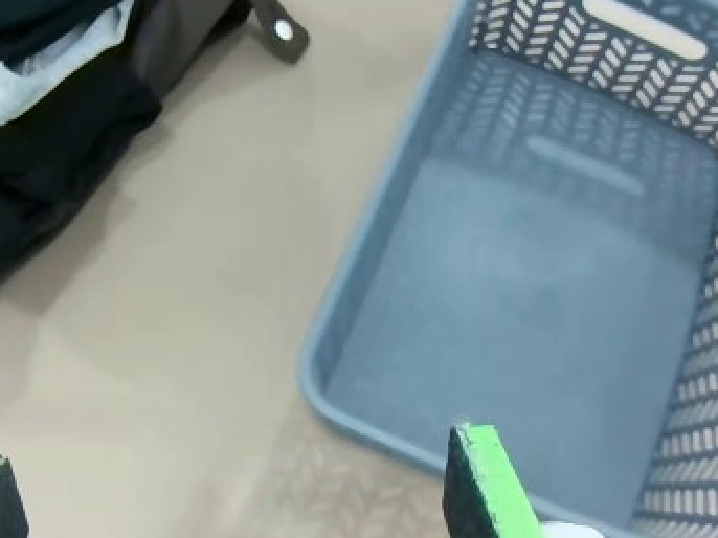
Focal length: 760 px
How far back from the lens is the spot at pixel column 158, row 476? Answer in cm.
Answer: Approximately 41.6 centimeters.
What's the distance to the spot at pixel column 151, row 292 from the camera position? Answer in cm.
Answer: Approximately 44.9 centimeters.
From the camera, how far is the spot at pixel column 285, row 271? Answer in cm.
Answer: Approximately 45.9 centimeters.
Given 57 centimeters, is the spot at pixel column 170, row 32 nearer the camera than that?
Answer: Yes.
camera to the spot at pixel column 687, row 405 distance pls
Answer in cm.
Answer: Approximately 42.0 centimeters.
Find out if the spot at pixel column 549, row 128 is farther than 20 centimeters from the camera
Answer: Yes.
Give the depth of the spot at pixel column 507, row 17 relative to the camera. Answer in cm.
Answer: Approximately 47.7 centimeters.
